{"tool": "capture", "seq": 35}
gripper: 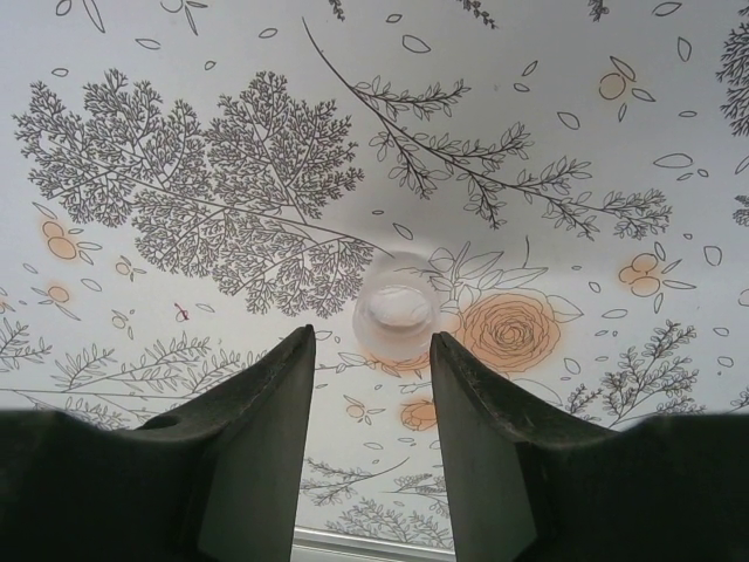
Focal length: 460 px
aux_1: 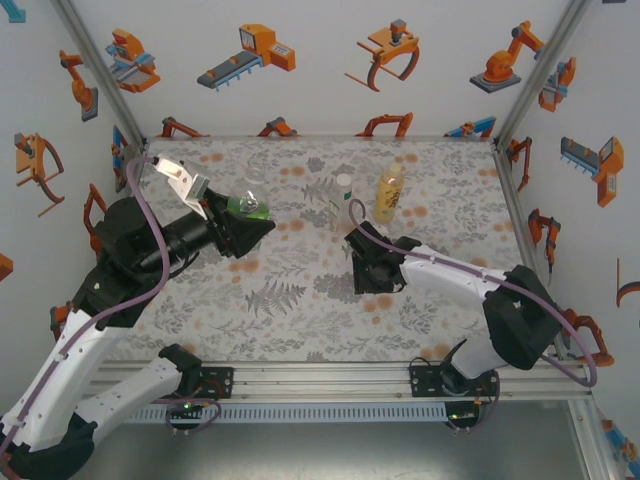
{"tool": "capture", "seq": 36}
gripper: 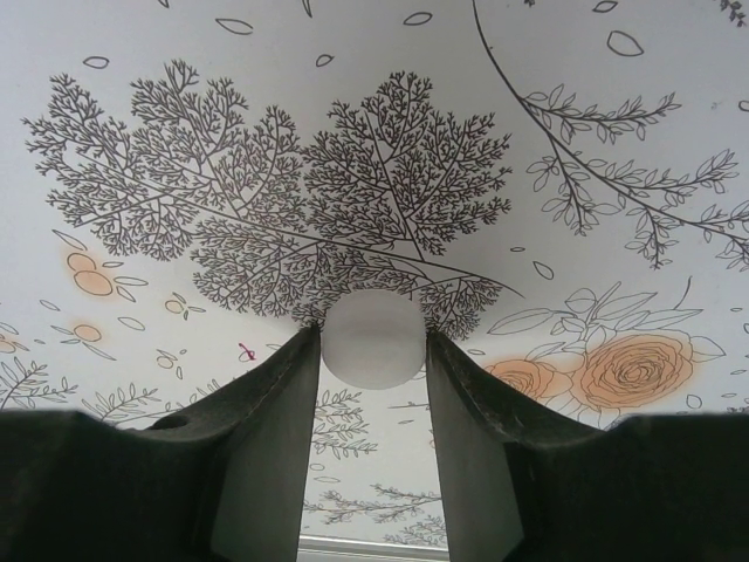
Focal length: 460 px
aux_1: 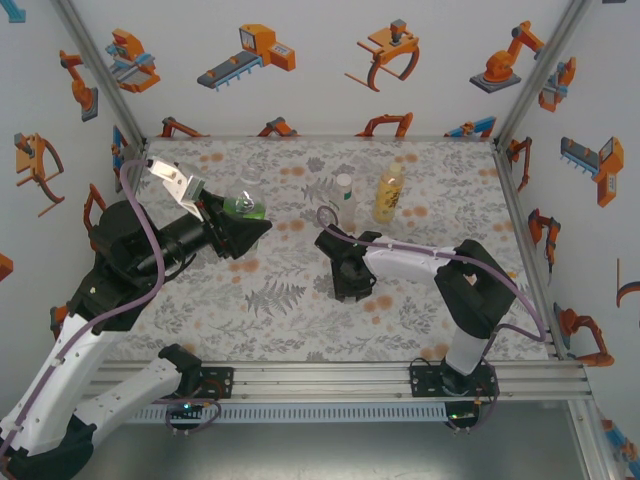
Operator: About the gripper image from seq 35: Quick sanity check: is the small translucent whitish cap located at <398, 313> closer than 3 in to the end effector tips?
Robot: yes
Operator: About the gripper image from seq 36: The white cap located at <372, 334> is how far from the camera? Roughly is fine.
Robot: 5 in
